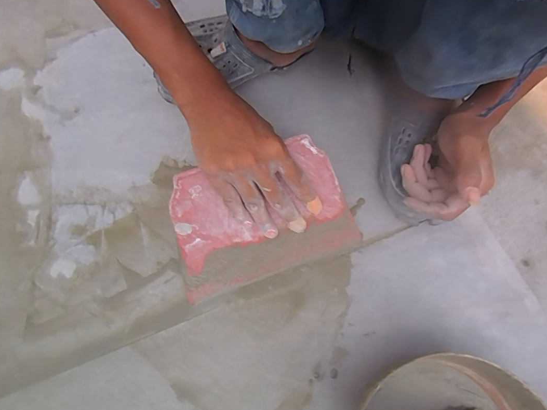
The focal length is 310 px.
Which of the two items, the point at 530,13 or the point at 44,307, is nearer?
the point at 530,13

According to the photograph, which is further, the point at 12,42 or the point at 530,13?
the point at 12,42

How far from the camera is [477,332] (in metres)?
0.350

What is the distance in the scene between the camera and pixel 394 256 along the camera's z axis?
37.5 centimetres

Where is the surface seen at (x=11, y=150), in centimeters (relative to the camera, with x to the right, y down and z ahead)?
(-35.2, -7.2, 41.2)

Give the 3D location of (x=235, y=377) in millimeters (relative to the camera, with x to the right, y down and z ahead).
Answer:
(-41, 186, 323)

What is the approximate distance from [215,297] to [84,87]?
0.371 m

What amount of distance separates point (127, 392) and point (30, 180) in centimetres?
29.3

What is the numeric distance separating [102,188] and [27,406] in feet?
0.811

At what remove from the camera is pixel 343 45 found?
1.592 feet

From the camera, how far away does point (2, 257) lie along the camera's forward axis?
36.1 cm

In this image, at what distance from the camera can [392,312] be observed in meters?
0.348

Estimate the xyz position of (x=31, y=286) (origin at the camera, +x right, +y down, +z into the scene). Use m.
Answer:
(-0.280, 0.095, 0.351)

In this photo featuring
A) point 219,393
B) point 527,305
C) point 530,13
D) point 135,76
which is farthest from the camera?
point 135,76

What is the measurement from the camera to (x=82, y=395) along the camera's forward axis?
31.1 cm

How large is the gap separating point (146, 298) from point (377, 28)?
16.43 inches

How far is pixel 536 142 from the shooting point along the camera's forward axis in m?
0.446

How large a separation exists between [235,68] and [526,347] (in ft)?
1.603

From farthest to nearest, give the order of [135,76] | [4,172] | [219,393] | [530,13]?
[135,76], [4,172], [219,393], [530,13]

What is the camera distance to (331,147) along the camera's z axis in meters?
0.422

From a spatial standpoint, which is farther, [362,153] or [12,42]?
[12,42]

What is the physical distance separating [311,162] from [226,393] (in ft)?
0.861

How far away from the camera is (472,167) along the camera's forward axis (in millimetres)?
289
